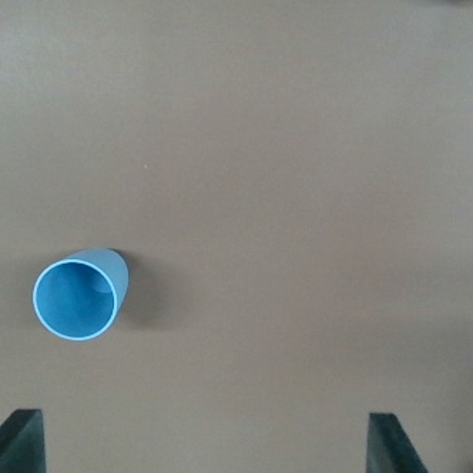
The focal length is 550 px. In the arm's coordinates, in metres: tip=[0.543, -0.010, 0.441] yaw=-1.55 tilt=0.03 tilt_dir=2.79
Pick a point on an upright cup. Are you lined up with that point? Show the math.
Upright cup: at (81, 295)
Spot straight below the gripper: (238, 221)
Offset right in the picture ≈ -0.165 m
Offset up in the picture ≈ -0.073 m
Picture right, in the arm's axes = (cos(yaw), sin(yaw)) = (cos(-1.55), sin(-1.55)) = (0.021, -1.000)
Picture up, in the arm's axes = (-sin(yaw), cos(yaw)) = (1.000, 0.021)
Move = offset right · picture right + offset up · picture up = -0.165 · (0.021, -1.000) + (-0.073) · (1.000, 0.021) = (-0.076, 0.163) m
Goal = tip + move = (0.543, -0.010) + (-0.076, 0.163) = (0.467, 0.153) m
Length of the move = √((-0.076)² + 0.163²) = 0.180 m
Lined up (within 0.02 m)? 0.180 ≥ 0.02, so no
